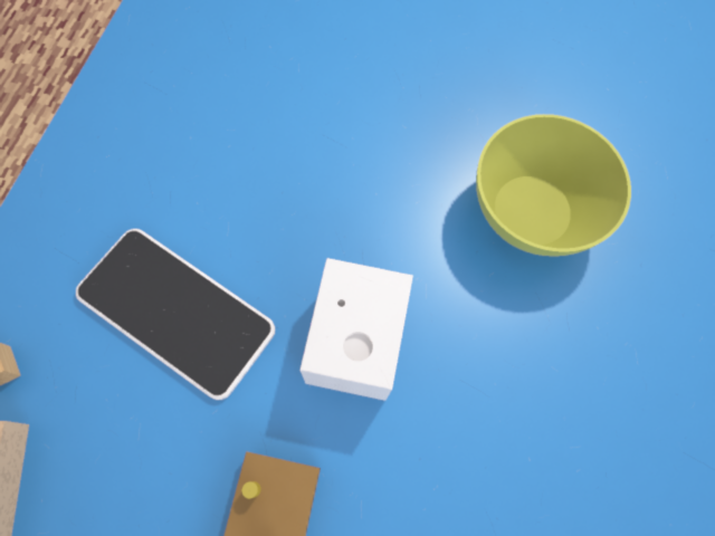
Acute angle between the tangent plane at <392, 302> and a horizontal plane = 0°
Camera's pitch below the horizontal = 70°
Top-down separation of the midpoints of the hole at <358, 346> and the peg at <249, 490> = 10.9 centimeters
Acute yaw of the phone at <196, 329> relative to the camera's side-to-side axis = 34°
